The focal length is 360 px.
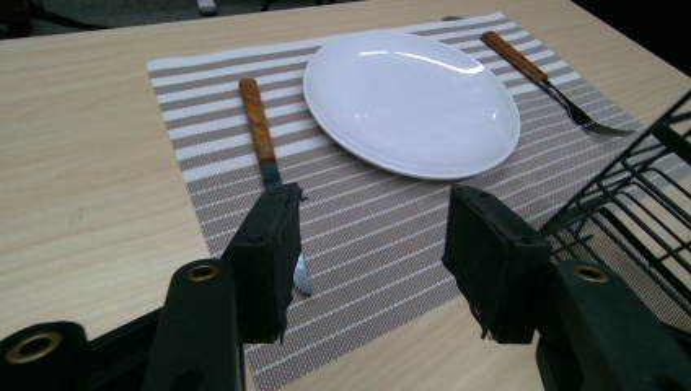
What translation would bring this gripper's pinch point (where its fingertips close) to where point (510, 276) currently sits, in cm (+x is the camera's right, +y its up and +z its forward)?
(2.5, -0.9, -4.0)

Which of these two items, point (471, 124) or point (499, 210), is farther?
point (471, 124)

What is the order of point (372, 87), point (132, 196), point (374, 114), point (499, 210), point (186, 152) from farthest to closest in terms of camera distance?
point (372, 87)
point (374, 114)
point (186, 152)
point (132, 196)
point (499, 210)

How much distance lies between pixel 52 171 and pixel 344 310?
0.224 m

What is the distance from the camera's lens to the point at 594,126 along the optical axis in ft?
1.176

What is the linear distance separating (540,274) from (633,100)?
456mm

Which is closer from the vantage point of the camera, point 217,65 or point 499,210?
point 499,210

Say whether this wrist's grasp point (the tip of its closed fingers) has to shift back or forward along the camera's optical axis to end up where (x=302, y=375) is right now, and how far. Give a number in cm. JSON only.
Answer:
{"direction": "forward", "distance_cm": 7.9}

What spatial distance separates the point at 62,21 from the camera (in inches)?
54.20

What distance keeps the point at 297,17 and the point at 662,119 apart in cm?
36.6

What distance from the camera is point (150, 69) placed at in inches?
12.65

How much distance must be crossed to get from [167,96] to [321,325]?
0.234m

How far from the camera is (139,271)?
0.213 metres

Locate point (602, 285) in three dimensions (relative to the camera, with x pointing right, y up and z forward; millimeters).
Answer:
(47, -17, 64)

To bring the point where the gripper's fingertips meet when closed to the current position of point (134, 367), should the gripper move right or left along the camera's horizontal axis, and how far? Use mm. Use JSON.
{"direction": "left", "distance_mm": 46}

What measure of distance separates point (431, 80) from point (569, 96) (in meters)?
0.163

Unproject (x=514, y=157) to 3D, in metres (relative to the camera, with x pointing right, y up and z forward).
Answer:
(0.152, 0.035, 0.318)

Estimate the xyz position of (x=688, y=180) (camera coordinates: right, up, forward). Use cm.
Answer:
(32.8, 1.5, 33.6)

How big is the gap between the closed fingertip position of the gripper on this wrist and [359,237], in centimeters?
13.6

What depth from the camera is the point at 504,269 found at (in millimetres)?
74

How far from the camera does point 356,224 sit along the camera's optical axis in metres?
0.254

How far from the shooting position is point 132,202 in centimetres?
24.0

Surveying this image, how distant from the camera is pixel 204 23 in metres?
0.376

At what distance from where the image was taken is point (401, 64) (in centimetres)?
37.0

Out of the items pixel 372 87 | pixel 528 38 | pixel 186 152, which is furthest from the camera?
pixel 528 38

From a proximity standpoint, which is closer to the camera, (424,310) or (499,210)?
(499,210)

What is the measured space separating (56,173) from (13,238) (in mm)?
52
